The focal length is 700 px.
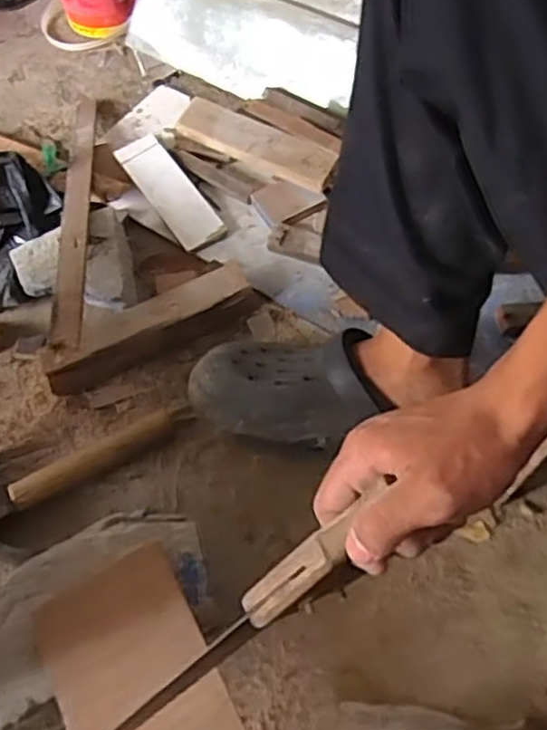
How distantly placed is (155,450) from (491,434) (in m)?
0.433

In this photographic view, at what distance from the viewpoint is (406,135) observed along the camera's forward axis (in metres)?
0.514

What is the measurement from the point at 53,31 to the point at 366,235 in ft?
2.467

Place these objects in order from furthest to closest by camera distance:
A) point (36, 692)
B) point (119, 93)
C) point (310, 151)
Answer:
point (119, 93) → point (310, 151) → point (36, 692)

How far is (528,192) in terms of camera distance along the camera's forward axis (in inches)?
16.96

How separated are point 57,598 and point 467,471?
1.285 feet

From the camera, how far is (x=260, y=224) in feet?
2.815

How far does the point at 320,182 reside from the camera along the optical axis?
83.9 cm

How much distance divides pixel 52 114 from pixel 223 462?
22.65 inches

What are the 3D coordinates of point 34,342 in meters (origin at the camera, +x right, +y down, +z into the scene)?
(-0.270, -0.029, 0.776)

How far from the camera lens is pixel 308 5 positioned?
0.875m

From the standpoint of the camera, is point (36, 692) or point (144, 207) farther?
point (144, 207)

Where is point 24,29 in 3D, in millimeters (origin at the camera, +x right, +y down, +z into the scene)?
(-409, -551, 1038)

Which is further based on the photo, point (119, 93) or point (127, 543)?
point (119, 93)

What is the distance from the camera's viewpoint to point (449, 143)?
50.0 cm

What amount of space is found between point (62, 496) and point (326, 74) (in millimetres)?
648

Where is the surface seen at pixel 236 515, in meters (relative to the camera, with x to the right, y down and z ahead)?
(-0.039, 0.137, 0.713)

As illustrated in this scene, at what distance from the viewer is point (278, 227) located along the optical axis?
827mm

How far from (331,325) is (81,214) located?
0.313 m

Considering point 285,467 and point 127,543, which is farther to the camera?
point 285,467

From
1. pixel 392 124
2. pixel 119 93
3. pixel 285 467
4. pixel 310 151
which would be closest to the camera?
pixel 392 124

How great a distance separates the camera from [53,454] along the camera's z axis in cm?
73.5

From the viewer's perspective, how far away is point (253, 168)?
0.890 m
